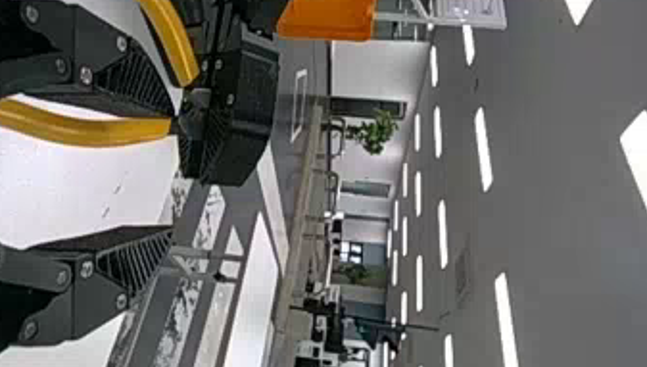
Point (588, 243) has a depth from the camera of 3.05 meters.
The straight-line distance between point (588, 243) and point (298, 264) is 5.00 meters.
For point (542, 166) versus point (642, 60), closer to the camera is point (642, 60).
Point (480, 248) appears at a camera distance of 5.48 meters.
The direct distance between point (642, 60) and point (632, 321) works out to 1.60 meters.
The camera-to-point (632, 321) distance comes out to 2.51 meters.
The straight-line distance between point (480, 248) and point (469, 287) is 0.68 meters.
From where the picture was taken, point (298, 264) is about 7.36 meters away.
